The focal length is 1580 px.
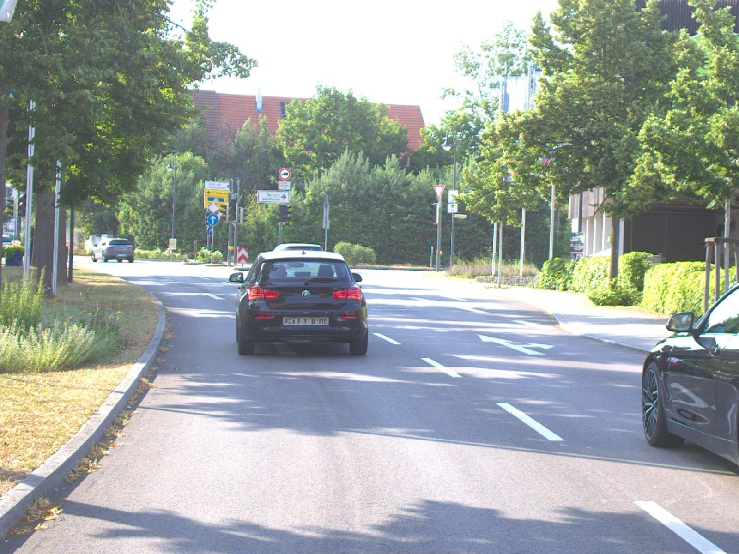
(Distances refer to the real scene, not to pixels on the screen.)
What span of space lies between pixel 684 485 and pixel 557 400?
224 inches

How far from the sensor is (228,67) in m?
23.0

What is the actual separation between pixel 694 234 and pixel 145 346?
184 ft

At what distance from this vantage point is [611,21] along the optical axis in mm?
37097

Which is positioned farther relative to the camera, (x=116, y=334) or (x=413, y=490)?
(x=116, y=334)

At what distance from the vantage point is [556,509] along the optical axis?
9.17 m

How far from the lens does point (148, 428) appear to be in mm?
13149

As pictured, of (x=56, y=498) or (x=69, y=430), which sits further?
(x=69, y=430)

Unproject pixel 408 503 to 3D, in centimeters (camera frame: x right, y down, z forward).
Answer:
(24, 133, 937)

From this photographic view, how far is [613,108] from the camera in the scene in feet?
130

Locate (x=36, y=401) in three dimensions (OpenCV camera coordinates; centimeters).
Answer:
(-296, 110, 1410)

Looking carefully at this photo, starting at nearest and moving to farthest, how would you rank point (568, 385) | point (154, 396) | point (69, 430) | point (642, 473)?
point (642, 473) < point (69, 430) < point (154, 396) < point (568, 385)

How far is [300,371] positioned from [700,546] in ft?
36.3

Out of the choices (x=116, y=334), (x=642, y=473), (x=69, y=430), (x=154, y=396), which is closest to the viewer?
(x=642, y=473)

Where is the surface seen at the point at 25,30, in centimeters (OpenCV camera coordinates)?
(-426, -304, 1964)

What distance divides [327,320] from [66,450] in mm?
10084

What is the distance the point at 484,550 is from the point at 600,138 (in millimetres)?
30360

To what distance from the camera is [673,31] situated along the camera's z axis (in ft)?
128

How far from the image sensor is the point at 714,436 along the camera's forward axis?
1158 centimetres

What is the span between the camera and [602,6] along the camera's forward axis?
37.2 m

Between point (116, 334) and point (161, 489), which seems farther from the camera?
point (116, 334)

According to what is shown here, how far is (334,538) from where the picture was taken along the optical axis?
8.29m

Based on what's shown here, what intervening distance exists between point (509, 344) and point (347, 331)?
4.58m
